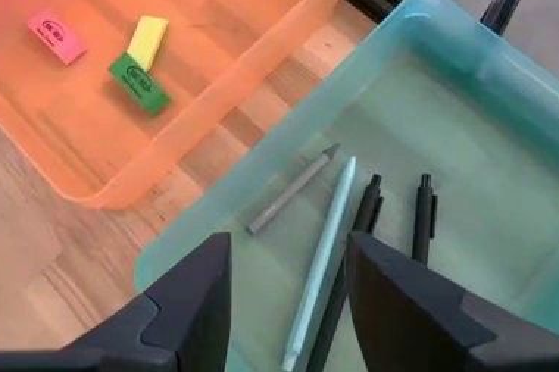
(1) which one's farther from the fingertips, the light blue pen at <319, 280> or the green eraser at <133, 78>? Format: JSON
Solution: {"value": "green eraser"}
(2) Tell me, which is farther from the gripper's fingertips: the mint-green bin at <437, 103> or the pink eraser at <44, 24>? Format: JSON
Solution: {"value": "pink eraser"}
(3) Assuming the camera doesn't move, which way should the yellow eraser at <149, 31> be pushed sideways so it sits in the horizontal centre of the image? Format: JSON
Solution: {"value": "right"}
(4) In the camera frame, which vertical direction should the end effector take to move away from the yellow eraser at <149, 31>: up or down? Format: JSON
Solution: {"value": "down"}
